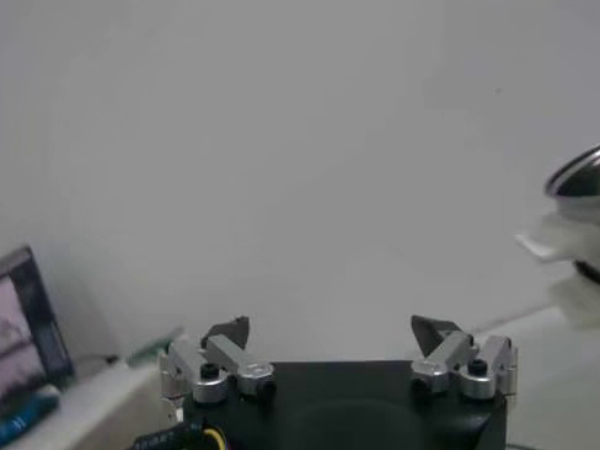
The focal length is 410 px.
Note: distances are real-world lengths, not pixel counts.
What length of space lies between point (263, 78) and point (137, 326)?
19.78 inches

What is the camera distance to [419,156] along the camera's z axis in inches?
23.86

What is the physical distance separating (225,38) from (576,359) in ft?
2.143

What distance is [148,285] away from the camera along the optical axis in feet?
2.428

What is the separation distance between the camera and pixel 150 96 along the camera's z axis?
682 mm

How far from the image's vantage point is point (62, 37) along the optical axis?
698 mm

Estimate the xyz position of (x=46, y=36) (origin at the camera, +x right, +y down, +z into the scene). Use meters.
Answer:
(-0.438, -0.325, 0.703)

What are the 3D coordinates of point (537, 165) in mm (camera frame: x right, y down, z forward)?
(344, -86, 573)

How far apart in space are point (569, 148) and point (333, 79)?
1.162 feet

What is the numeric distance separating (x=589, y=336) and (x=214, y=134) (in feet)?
1.976

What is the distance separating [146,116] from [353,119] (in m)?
0.348

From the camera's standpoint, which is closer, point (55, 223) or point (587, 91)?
point (587, 91)

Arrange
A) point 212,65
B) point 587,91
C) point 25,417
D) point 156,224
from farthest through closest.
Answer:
point 156,224, point 212,65, point 587,91, point 25,417

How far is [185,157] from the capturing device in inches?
27.00

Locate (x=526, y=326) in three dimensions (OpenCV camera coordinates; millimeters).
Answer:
(330, 147, 573)

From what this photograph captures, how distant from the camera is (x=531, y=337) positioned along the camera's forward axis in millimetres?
540

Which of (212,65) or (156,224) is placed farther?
(156,224)

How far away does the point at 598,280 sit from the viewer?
298mm

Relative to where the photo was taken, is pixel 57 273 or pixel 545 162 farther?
pixel 57 273

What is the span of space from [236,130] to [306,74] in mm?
143

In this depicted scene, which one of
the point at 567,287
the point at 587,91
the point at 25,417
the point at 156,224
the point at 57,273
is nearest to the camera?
the point at 567,287

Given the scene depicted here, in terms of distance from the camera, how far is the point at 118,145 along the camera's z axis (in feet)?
2.321

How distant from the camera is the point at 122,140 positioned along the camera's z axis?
705 mm
